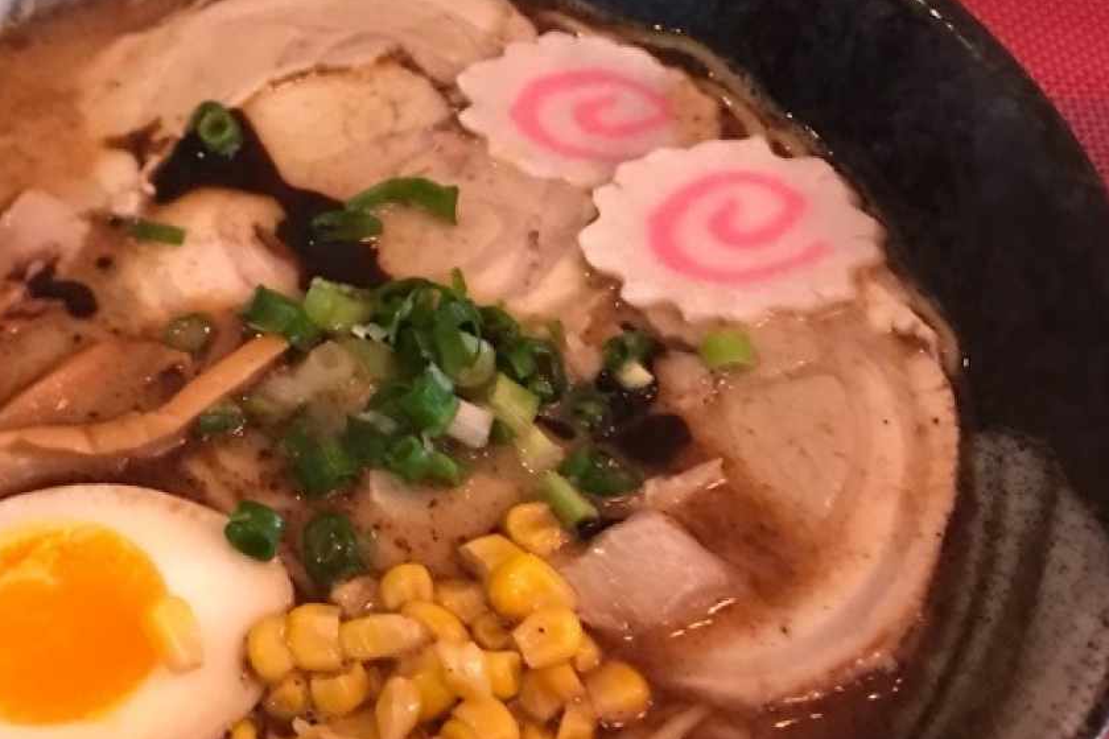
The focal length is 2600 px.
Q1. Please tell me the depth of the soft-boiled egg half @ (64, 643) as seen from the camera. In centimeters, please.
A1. 32.3 centimeters

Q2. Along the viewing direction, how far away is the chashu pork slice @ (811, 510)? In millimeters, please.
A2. 343 millimeters

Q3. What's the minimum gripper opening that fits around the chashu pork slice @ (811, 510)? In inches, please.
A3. 2.1 inches

